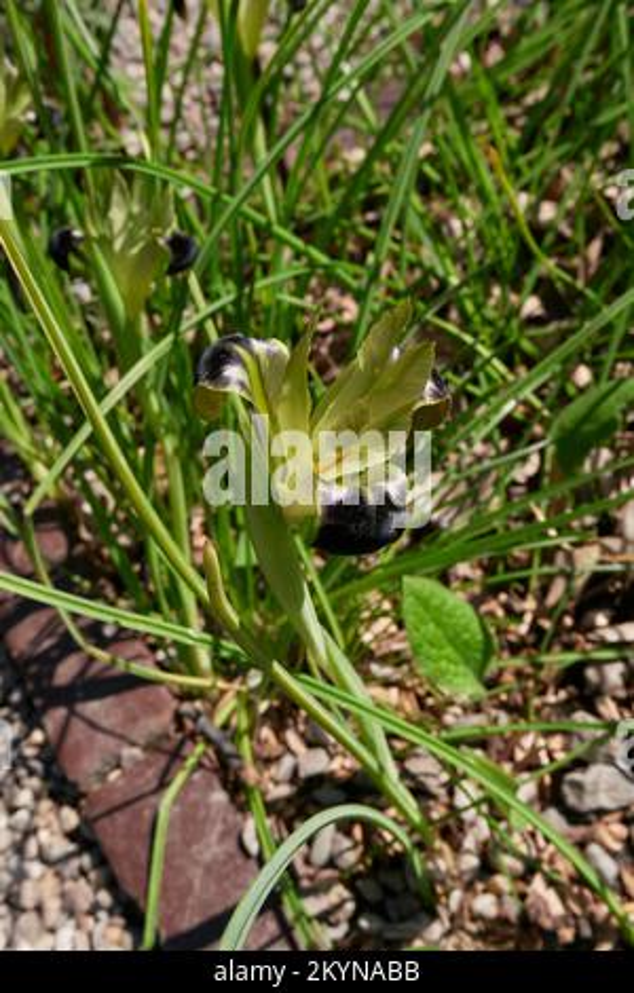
<question>how far between the iris flower at (339,415) and the dark velvety petal tip at (356,529)
A. 1.9 centimeters
B. 3.6 centimeters
C. 1.0 centimeters
D. 0.5 centimeters</question>
<answer>B. 3.6 centimeters</answer>
<question>the iris flower at (339,415) how wide
A. 5.1 centimeters
B. 8.9 centimeters</question>
<answer>A. 5.1 centimeters</answer>
